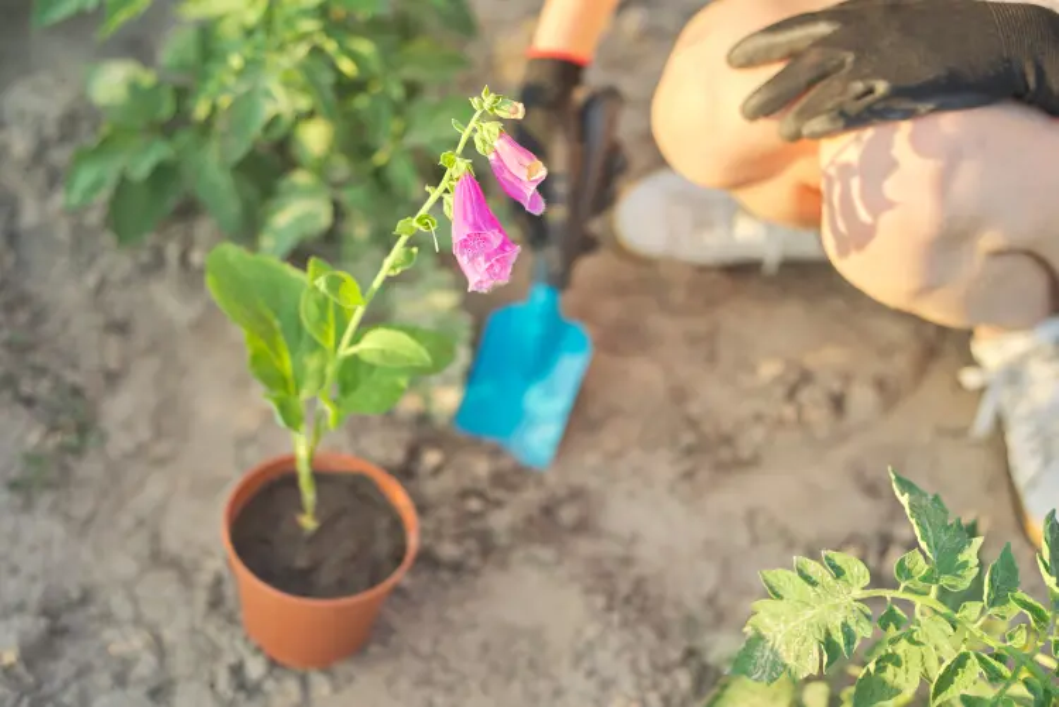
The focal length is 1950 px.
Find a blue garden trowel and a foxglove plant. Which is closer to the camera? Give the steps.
Blue garden trowel: pixel (537, 326), depth: about 132.2 cm
Foxglove plant: pixel (333, 304), depth: about 108.8 cm
Depths: 108.8 < 132.2
Answer: foxglove plant
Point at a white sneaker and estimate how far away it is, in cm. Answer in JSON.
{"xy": [703, 226], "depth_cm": 142.9}
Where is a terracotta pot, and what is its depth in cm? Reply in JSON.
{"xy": [312, 615], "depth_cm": 114.3}
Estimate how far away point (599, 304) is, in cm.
142.4
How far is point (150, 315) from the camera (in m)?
1.354
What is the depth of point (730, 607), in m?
1.262
